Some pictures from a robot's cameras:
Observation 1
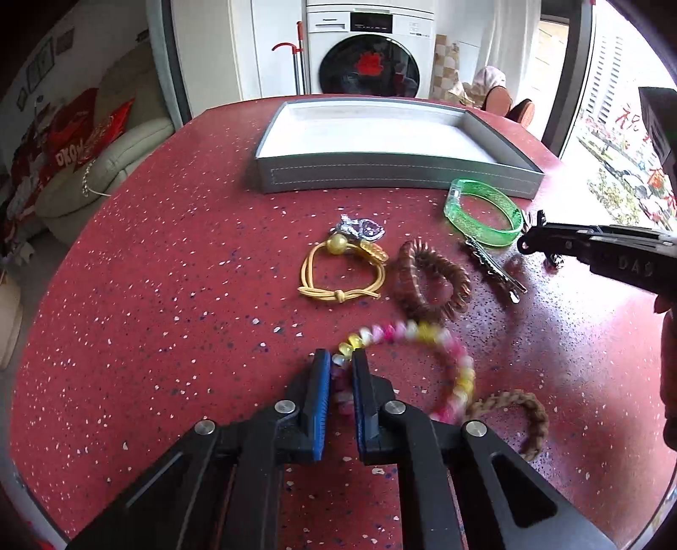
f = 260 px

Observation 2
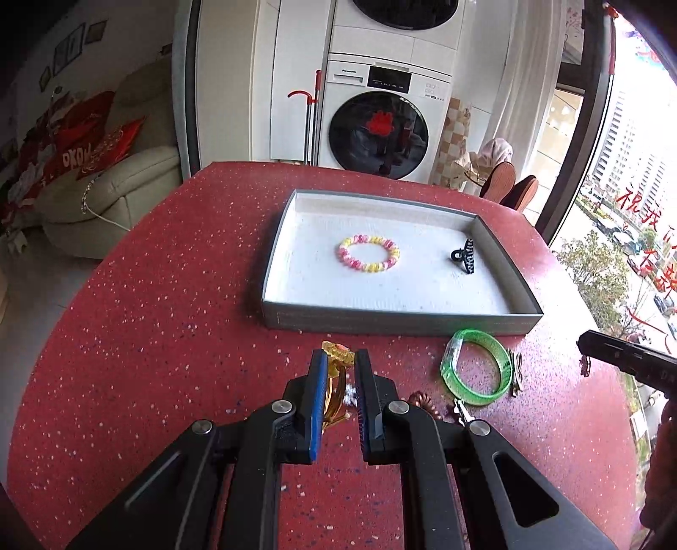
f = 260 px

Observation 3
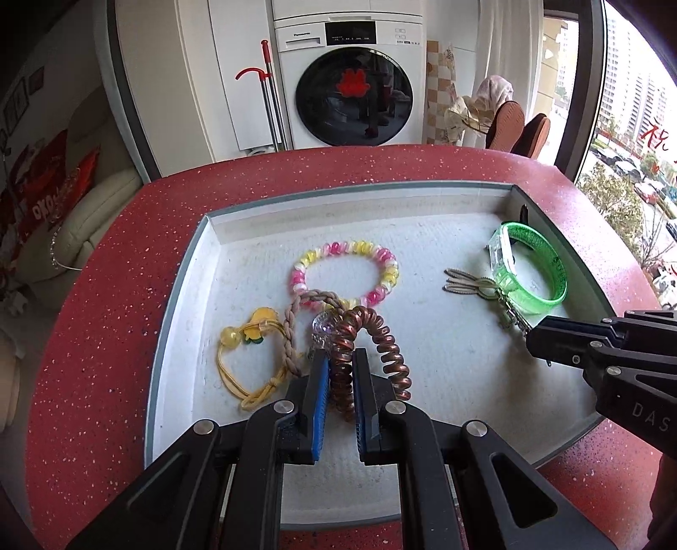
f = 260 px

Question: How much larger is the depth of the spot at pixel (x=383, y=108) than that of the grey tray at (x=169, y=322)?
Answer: 0.778 meters

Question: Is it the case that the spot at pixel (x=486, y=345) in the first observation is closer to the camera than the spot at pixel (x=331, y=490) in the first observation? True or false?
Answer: false

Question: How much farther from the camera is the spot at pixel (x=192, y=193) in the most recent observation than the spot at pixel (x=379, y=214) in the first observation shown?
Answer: 0.101 meters

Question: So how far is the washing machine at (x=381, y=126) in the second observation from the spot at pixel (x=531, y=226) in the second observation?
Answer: 0.909 meters

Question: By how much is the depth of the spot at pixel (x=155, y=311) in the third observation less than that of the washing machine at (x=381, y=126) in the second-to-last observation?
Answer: 0.895 meters

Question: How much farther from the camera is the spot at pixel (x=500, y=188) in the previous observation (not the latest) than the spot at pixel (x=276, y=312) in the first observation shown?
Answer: 0.671 meters

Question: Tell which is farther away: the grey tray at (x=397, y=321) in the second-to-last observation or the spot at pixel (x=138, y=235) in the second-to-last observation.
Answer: the spot at pixel (x=138, y=235) in the second-to-last observation

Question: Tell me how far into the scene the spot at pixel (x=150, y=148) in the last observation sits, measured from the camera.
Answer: 0.698 meters

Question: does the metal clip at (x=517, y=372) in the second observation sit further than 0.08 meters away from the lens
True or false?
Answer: true

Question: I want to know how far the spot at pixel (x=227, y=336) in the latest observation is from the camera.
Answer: 0.145 meters

